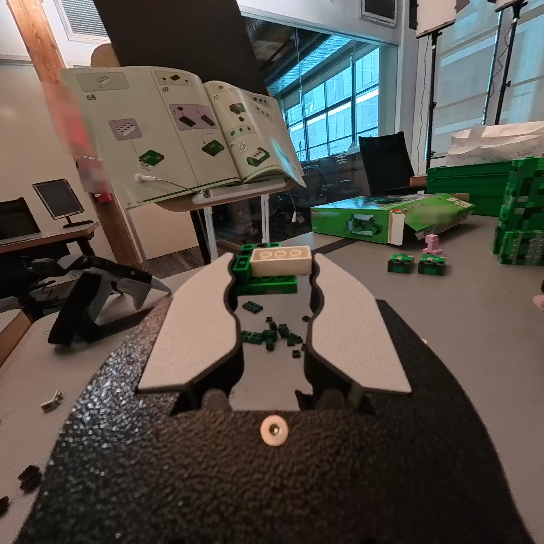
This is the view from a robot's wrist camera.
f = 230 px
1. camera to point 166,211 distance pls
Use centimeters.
350.5 centimeters.
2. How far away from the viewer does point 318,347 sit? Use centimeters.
7.3 centimeters.
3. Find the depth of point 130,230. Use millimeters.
3287 millimeters.
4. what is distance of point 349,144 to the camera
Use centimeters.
462.0 centimeters.
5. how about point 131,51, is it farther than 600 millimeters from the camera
Nope.
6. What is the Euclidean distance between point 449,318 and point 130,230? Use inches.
150.7 inches.
